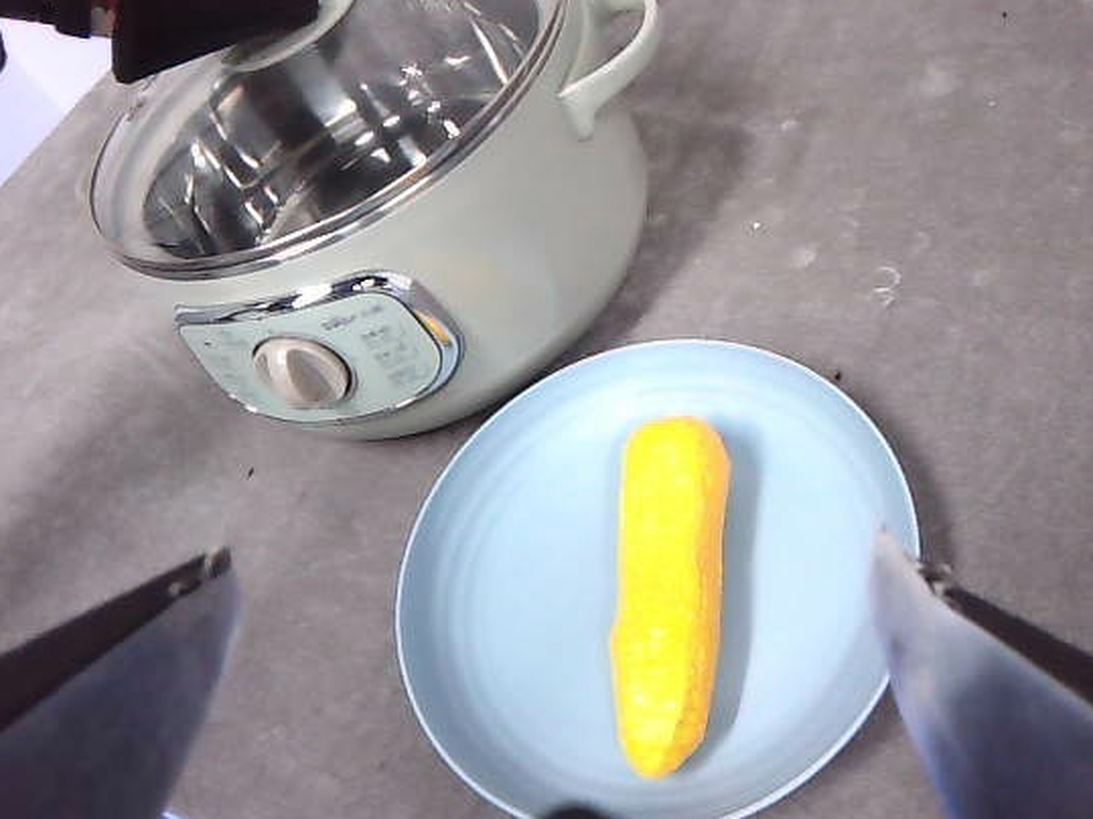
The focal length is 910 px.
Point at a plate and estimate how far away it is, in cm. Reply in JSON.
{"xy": [505, 584], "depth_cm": 37.7}
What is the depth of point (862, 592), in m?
0.322
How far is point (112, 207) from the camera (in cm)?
41.9
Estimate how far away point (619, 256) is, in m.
0.425
